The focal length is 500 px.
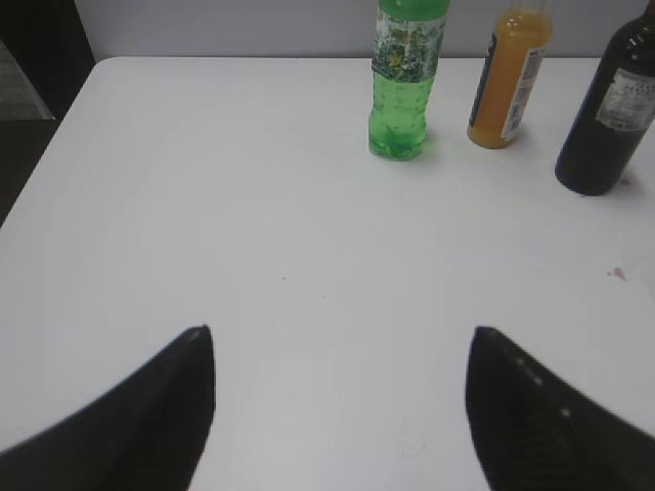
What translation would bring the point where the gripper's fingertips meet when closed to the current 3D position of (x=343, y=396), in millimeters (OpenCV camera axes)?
(7, 84, 234)

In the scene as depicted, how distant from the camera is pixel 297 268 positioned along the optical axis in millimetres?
432

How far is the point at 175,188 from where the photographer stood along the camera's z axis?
50.1 cm

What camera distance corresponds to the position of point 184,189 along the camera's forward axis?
1.643ft

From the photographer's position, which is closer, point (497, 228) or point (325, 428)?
point (325, 428)

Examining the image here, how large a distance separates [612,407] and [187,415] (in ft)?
1.13

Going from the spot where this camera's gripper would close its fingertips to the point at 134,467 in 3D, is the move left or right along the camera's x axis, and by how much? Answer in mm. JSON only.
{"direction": "left", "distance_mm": 32}

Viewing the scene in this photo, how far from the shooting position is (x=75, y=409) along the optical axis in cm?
34.9

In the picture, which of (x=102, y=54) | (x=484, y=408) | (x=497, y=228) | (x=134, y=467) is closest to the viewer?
(x=134, y=467)

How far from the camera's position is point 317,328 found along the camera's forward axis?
1.283 feet

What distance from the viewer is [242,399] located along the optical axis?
354 millimetres

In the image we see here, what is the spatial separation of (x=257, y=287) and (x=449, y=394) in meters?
0.17

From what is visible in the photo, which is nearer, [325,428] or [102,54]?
[325,428]

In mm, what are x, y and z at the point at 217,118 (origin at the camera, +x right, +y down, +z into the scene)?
(-130, -131, 584)

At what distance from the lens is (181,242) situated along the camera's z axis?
0.45m

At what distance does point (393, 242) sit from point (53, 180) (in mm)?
344

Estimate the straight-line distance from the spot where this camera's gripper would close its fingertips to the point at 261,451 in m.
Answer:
0.24

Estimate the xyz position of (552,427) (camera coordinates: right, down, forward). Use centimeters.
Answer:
(3.5, 3.1, 7.9)

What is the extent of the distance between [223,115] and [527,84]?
0.33 m

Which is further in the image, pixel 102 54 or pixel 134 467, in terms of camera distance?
pixel 102 54

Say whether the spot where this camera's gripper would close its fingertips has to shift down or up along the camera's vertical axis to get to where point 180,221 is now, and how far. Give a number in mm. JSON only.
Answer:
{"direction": "up", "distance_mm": 41}

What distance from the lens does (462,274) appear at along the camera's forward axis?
42.7 centimetres

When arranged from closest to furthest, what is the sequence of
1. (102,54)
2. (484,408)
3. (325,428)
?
(484,408) → (325,428) → (102,54)

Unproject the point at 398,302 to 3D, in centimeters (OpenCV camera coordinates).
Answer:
(5.6, 5.8, 40.8)

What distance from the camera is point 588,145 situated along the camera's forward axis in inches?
18.05

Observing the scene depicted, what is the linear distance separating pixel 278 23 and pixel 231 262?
362mm

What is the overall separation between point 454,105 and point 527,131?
89 millimetres
